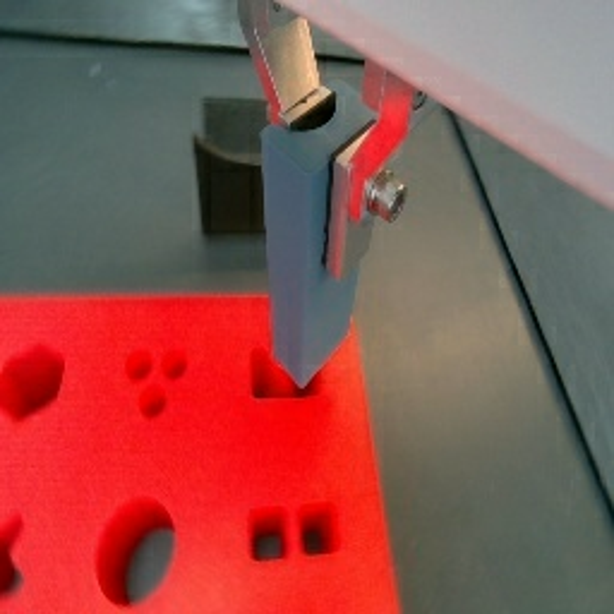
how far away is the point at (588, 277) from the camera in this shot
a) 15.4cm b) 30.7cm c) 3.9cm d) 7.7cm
b
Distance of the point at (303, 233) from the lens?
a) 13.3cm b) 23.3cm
a
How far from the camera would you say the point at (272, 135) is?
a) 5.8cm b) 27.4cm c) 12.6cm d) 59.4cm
c
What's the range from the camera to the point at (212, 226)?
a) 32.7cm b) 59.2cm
a
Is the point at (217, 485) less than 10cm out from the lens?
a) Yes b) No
b
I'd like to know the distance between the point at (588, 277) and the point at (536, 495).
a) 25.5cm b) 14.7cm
b
